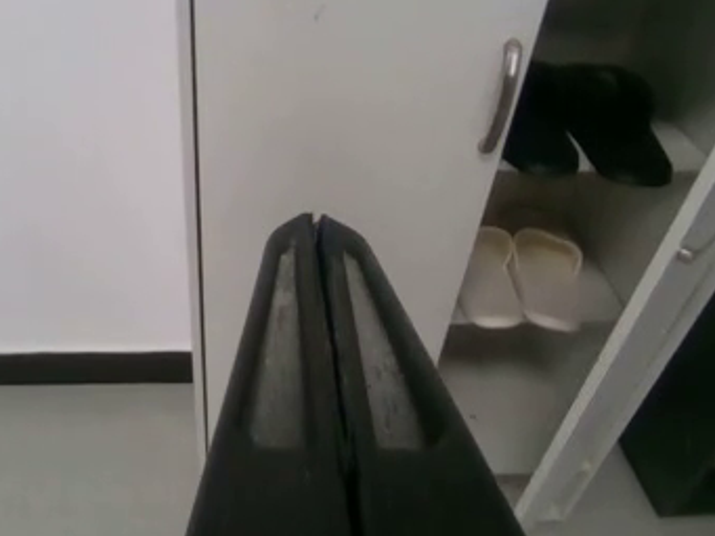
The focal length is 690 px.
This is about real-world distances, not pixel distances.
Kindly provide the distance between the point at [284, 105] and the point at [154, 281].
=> Close to 562 millimeters.
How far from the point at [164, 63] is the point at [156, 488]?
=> Around 620 millimeters.
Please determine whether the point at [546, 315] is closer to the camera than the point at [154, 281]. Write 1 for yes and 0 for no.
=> 1
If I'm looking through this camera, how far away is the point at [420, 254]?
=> Somewhere near 651 millimeters.
